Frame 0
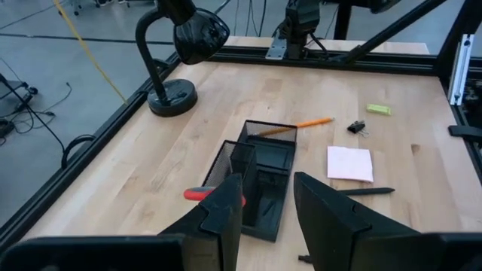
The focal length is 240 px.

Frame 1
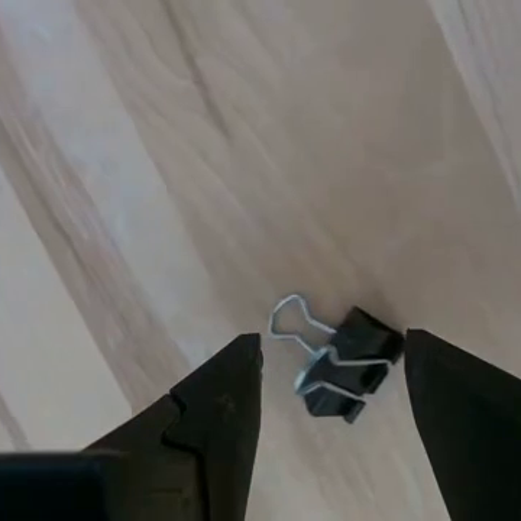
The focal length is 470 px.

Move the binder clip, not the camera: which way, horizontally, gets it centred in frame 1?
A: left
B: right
A
